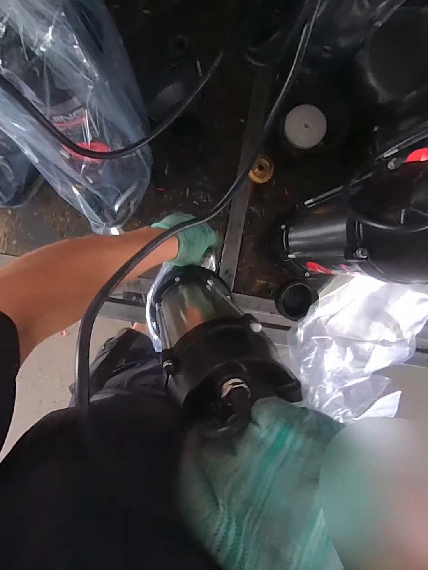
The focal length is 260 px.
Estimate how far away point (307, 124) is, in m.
0.504
